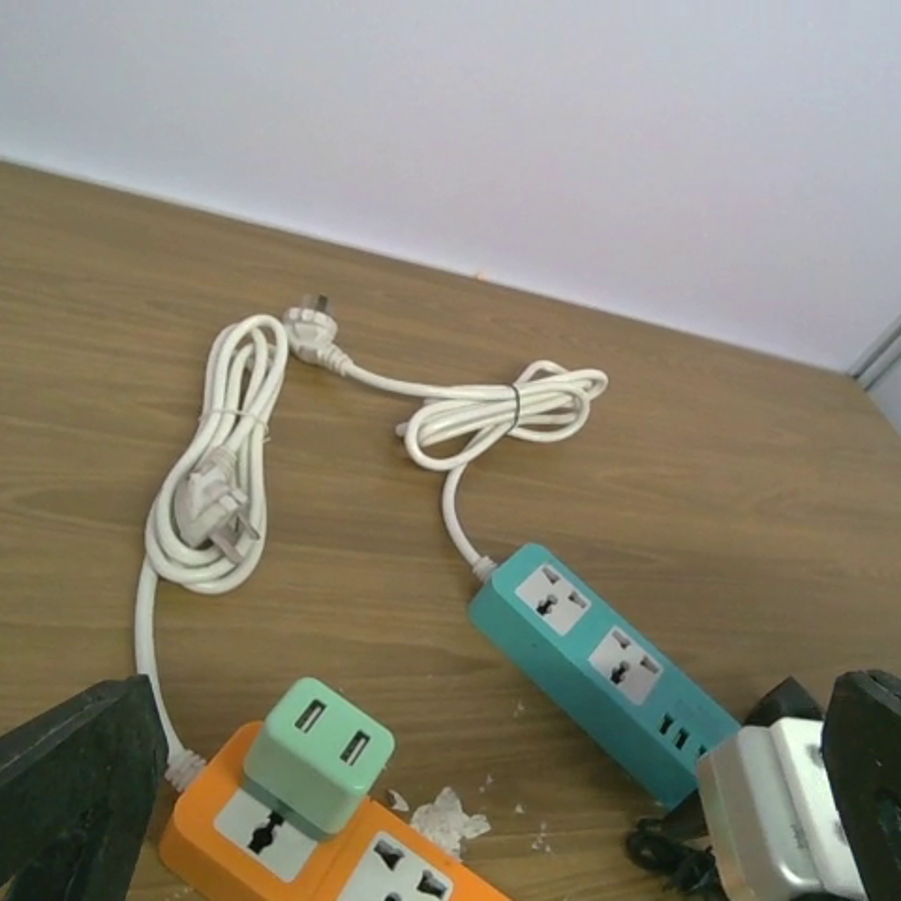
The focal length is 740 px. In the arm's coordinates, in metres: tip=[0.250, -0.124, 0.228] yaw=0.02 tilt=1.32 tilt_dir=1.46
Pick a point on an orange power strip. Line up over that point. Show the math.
Orange power strip: at (233, 849)
Going straight down, the gripper lands: below the picture
Gap right in the picture ≈ -0.006 m
Gap up in the picture ≈ 0.047 m
Picture right, in the arm's axes = (cos(yaw), sin(yaw)) = (cos(0.02), sin(0.02)) = (1.000, 0.020)
Picture up, in the arm's axes = (-sin(yaw), cos(yaw)) = (-0.020, 1.000)
Move = gap right × picture right + gap up × picture up = -0.006 × (1.000, 0.020) + 0.047 × (-0.020, 1.000) = (-0.007, 0.047) m
Goal = tip + move = (0.250, -0.124) + (-0.007, 0.047) = (0.243, -0.077) m
Length of the move = √((-0.007)² + 0.047²) = 0.048 m
Lined up before the move (within 0.02 m)? 0.048 ≥ 0.02, so no
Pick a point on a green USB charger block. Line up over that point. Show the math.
Green USB charger block: at (321, 751)
Going straight down, the gripper lands: below the picture
Gap right in the picture ≈ 0.008 m
Gap up in the picture ≈ 0.064 m
Picture right, in the arm's axes = (cos(yaw), sin(yaw)) = (cos(0.02), sin(0.02)) = (1.000, 0.020)
Picture up, in the arm's axes = (-sin(yaw), cos(yaw)) = (-0.020, 1.000)
Move = gap right × picture right + gap up × picture up = 0.008 × (1.000, 0.020) + 0.064 × (-0.020, 1.000) = (0.007, 0.064) m
Goal = tip + move = (0.250, -0.124) + (0.007, 0.064) = (0.257, -0.060) m
Length of the move = √(0.007² + 0.064²) = 0.064 m
Lined up before the move (within 0.02 m)? 0.064 ≥ 0.02, so no
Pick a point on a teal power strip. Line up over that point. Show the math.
Teal power strip: at (622, 689)
Going straight down, the gripper lands: below the picture
Gap right in the picture ≈ 0.159 m
Gap up in the picture ≈ 0.145 m
Picture right, in the arm's axes = (cos(yaw), sin(yaw)) = (cos(0.02), sin(0.02)) = (1.000, 0.020)
Picture up, in the arm's axes = (-sin(yaw), cos(yaw)) = (-0.020, 1.000)
Move = gap right × picture right + gap up × picture up = 0.159 × (1.000, 0.020) + 0.145 × (-0.020, 1.000) = (0.156, 0.148) m
Goal = tip + move = (0.250, -0.124) + (0.156, 0.148) = (0.406, 0.024) m
Length of the move = √(0.156² + 0.148²) = 0.215 m
Lined up before the move (within 0.02 m)? 0.215 ≥ 0.02, so no
